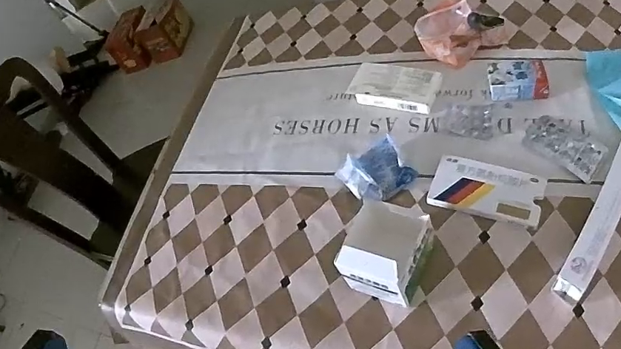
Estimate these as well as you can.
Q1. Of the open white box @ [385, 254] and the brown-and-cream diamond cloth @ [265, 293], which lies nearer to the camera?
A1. the open white box

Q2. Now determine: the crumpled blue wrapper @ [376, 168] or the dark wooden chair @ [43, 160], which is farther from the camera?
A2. the dark wooden chair

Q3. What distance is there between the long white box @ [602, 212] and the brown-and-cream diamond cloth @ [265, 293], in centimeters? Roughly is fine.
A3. approx. 45 cm

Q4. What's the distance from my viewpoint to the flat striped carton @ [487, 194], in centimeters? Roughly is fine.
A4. approx. 54 cm

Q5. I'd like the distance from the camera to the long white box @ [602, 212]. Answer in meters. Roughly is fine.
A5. approx. 0.43 m

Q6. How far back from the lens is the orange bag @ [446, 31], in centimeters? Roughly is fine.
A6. approx. 67 cm

